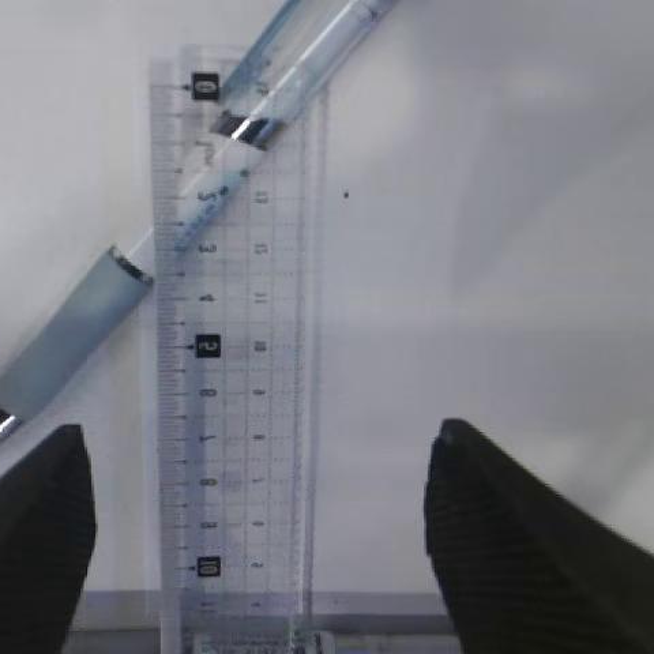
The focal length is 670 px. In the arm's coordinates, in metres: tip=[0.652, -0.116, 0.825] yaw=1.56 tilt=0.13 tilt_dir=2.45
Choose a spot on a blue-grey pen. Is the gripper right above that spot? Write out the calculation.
Blue-grey pen: at (79, 333)
Spot straight below the gripper: (247, 387)
Error right in the image ≈ -0.034 m
Error up in the image ≈ 0.013 m
Image right, in the arm's axes = (cos(yaw), sin(yaw)) = (cos(1.56), sin(1.56)) = (0.011, 1.000)
Image up, in the arm's axes = (-sin(yaw), cos(yaw)) = (-1.000, 0.011)
Move = error right * image right + error up * image up = -0.034 * (0.011, 1.000) + 0.013 * (-1.000, 0.011) = (-0.013, -0.034) m
Target = tip + move = (0.652, -0.116) + (-0.013, -0.034) = (0.639, -0.150) m
Distance to move = sqrt((-0.013)^2 + (-0.034)^2) = 0.036 m
Lined up (within 0.02 m)? 0.036 >= 0.02, so no
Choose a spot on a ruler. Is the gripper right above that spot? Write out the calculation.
Ruler: at (235, 354)
Spot straight below the gripper: (247, 387)
Error right in the image ≈ -0.003 m
Error up in the image ≈ 0.007 m
Image right, in the arm's axes = (cos(yaw), sin(yaw)) = (cos(1.56), sin(1.56)) = (0.011, 1.000)
Image up, in the arm's axes = (-sin(yaw), cos(yaw)) = (-1.000, 0.011)
Move = error right * image right + error up * image up = -0.003 * (0.011, 1.000) + 0.007 * (-1.000, 0.011) = (-0.007, -0.003) m
Target = tip + move = (0.652, -0.116) + (-0.007, -0.003) = (0.645, -0.119) m
Distance to move = sqrt((-0.007)^2 + (-0.003)^2) = 0.008 m
Lined up (within 0.02 m)? 0.008 < 0.02, so yes
